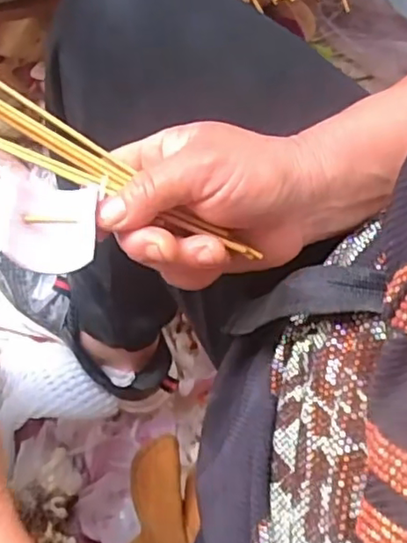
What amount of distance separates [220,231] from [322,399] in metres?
0.091

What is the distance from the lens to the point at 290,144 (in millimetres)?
308

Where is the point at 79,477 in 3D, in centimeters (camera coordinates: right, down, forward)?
(-13.2, 20.5, 66.1)

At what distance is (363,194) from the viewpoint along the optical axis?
0.314m

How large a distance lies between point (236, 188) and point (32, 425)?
433mm

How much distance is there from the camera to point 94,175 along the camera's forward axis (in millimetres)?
304

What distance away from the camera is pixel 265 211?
0.291 meters

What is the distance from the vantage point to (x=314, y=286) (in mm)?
264

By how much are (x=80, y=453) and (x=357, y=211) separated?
45.9 centimetres

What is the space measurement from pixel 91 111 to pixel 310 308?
0.173 m

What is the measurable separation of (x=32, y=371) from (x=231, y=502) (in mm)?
386

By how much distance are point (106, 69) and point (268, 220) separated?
0.129m

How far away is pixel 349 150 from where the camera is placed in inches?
12.19

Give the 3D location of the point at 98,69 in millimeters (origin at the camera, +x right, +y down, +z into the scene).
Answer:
(-61, -118, 327)

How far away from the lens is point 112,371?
64.6cm

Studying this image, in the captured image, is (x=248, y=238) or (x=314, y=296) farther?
(x=248, y=238)

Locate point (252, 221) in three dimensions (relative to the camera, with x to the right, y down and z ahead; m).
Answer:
(0.023, -0.026, 0.295)

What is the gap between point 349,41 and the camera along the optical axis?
2.885ft

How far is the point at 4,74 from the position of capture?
0.619 metres
